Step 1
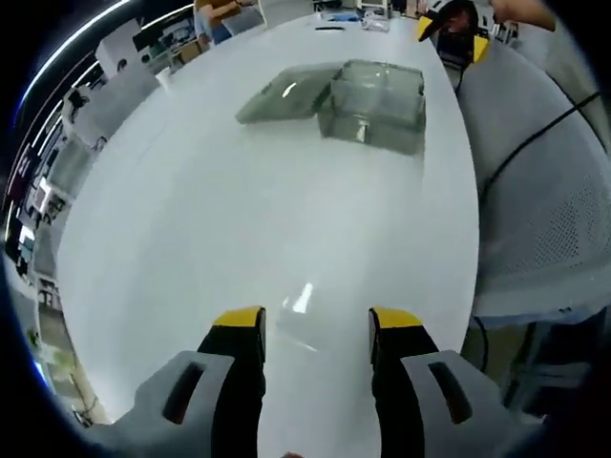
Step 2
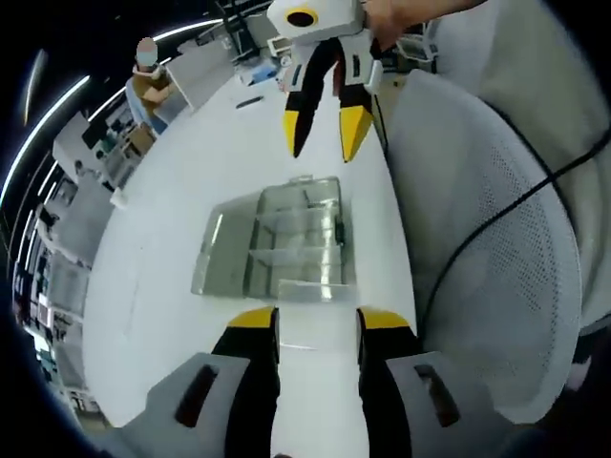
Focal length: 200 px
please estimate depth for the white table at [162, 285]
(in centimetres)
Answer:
31.1 cm.
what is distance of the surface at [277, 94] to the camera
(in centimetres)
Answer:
62.5 cm.
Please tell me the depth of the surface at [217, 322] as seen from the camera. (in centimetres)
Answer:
25.2 cm.
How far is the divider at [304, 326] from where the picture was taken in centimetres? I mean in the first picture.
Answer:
14.5 cm.
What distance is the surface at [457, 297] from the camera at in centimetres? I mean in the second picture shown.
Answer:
17.2 cm.
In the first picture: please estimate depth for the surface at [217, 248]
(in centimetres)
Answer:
18.4 cm.
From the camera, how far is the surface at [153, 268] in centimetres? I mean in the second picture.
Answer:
34.2 cm.
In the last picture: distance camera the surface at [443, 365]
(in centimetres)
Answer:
4.7 cm.
